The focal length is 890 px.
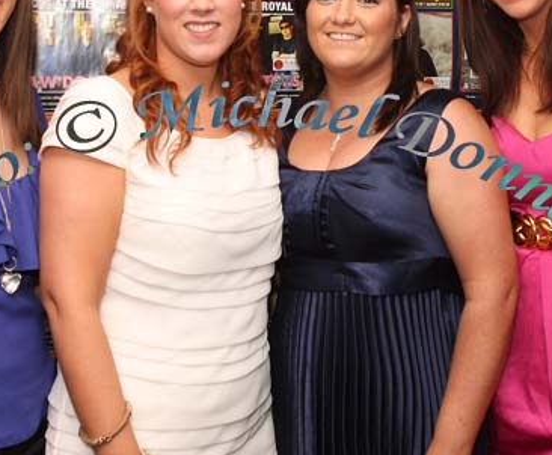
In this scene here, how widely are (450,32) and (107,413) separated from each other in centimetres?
149

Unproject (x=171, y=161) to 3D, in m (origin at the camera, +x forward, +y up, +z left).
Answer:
(1.46, 0.11, 0.17)

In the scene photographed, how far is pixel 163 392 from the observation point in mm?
1497

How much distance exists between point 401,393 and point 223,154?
1.79ft

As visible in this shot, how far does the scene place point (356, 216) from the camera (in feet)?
5.26

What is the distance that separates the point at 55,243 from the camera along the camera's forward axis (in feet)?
4.64

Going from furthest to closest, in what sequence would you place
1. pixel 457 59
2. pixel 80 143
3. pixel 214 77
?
pixel 457 59 → pixel 214 77 → pixel 80 143

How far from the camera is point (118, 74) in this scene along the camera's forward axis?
1.54 m

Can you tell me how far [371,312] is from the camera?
1635 millimetres

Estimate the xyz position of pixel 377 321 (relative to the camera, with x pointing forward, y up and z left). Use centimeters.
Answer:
(164, -17, -19)

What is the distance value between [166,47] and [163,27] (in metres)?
0.04

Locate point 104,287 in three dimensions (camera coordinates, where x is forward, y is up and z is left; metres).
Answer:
(1.48, -0.10, 0.29)

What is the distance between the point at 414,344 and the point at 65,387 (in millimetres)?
628

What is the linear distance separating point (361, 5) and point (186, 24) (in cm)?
36

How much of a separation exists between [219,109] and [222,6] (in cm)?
19

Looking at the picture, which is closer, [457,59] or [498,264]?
[498,264]

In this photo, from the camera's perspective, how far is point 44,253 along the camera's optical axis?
56.6 inches

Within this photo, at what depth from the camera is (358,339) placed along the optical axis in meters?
1.65

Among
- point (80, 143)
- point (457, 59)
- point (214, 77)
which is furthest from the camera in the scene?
point (457, 59)

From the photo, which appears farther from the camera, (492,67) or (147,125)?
(492,67)

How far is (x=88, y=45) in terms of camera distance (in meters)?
2.19

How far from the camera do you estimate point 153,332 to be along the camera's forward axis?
4.88 ft

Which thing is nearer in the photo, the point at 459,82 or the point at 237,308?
the point at 237,308
